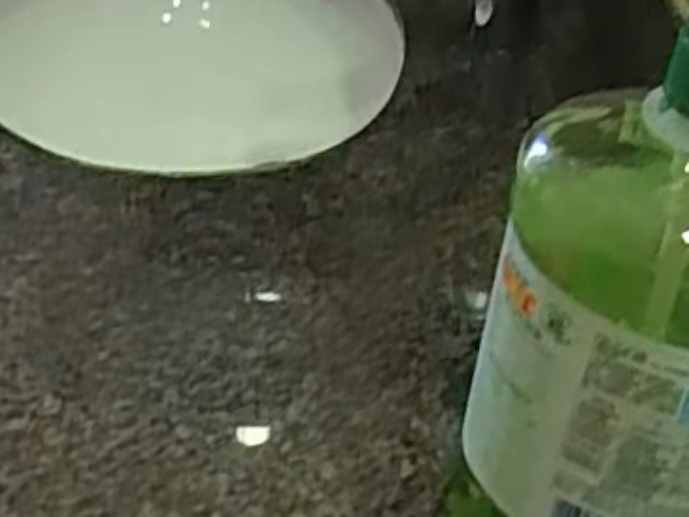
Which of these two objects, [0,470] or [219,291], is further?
[219,291]

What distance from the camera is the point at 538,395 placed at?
374 mm

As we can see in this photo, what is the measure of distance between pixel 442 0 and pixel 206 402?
1.327 ft

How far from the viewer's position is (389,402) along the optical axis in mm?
528

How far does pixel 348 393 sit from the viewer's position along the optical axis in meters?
0.531

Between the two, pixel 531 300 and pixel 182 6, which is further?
pixel 182 6

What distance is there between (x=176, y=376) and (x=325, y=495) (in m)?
0.099

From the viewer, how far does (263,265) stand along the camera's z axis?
2.002 feet

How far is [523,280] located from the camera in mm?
360

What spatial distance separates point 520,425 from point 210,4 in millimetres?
663

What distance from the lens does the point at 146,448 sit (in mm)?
493

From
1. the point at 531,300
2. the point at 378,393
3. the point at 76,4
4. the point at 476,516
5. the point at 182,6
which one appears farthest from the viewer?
the point at 182,6

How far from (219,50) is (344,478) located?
0.558 metres

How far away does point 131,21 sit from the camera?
36.83 inches

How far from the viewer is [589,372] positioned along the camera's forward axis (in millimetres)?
352

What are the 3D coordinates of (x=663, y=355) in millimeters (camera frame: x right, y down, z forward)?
(95, 29, 336)

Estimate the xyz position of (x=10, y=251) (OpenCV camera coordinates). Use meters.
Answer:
(-0.173, -0.003, 0.591)

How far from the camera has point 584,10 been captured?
0.823m

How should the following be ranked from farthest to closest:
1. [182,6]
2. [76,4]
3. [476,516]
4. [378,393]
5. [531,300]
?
[182,6] → [76,4] → [378,393] → [476,516] → [531,300]

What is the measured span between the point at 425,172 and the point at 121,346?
0.759 ft

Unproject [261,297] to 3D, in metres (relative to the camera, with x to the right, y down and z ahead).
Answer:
(-0.042, 0.020, 0.579)

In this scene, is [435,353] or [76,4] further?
[76,4]

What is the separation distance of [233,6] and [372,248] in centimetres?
41.9
